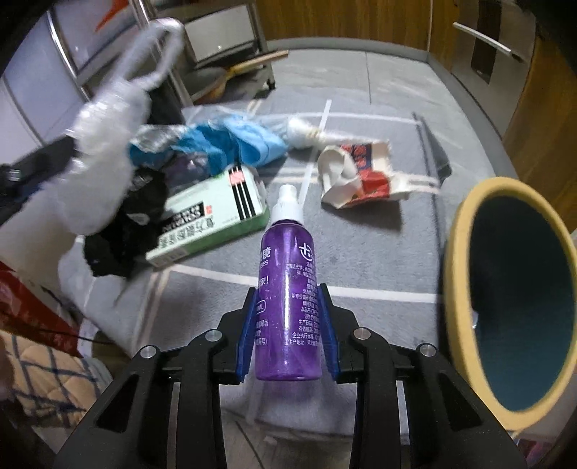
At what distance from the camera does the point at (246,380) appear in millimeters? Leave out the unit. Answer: 137
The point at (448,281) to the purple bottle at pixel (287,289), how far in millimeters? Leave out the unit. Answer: 117
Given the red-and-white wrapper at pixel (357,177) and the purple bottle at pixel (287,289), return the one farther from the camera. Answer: red-and-white wrapper
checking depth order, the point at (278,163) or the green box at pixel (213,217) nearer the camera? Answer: green box at pixel (213,217)
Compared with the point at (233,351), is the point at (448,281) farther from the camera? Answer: yes
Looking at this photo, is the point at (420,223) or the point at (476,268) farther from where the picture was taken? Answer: point at (420,223)
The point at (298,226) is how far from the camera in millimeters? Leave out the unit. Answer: 127
